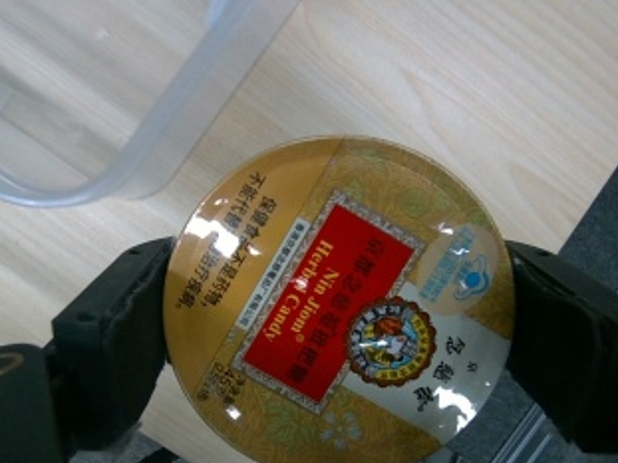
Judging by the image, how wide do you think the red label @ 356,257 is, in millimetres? Around 12 mm
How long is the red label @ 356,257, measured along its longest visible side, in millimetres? Around 31 mm
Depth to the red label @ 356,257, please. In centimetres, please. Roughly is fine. Around 7 cm
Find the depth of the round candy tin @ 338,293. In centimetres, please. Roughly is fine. Around 7 cm
